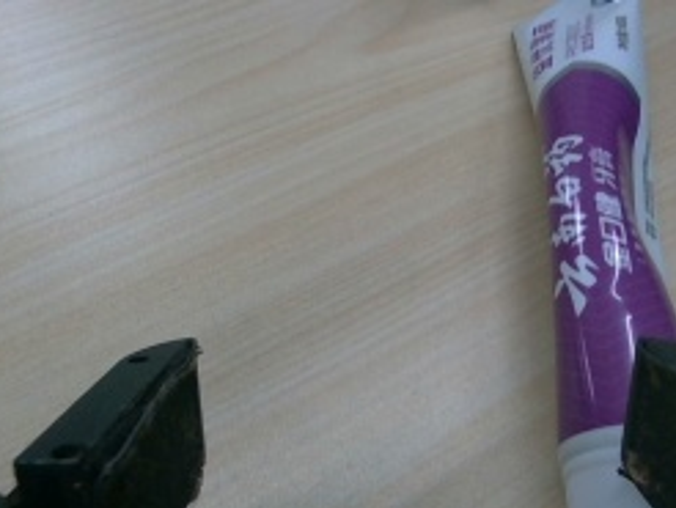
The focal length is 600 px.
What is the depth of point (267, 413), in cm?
13.8
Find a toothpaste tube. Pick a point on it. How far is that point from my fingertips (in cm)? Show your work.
Where the fingertips would meet: at (419, 369), depth ~ 11.4 cm
Toothpaste tube: at (581, 45), depth ~ 17.9 cm
Ahead = object depth - fingertip depth = 17.9 - 11.4 = 6.5 cm
Right of the fingertips ~ 5.4 cm
Down from the fingertips ~ -9.3 cm
Distance = sqrt(ahead**2 + right**2 + down**2) = sqrt(6.5**2 + 5.4**2 + (-9.3)**2) = 12.6 cm
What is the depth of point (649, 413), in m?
0.09
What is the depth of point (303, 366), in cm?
14.5
